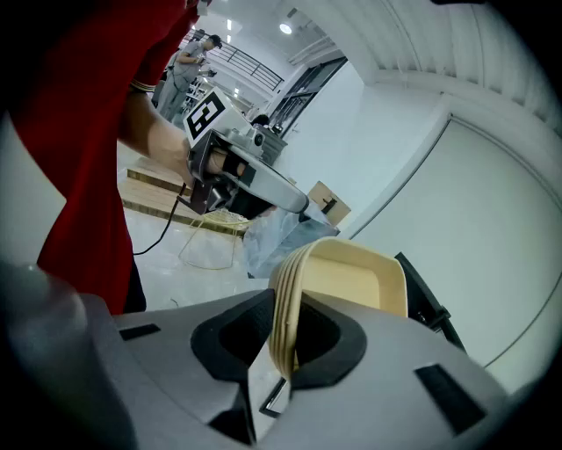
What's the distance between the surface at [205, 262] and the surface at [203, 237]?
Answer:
approximately 0.28 m
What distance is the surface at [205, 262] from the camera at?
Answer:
approximately 1.06 m
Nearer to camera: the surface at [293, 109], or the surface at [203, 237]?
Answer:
the surface at [203, 237]
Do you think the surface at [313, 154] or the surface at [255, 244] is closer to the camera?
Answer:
the surface at [255, 244]
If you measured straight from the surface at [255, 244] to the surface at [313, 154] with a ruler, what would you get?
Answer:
approximately 1.54 m
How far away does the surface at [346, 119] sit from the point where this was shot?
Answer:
approximately 1.45 m
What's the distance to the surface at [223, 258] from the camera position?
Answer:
approximately 1.20 m
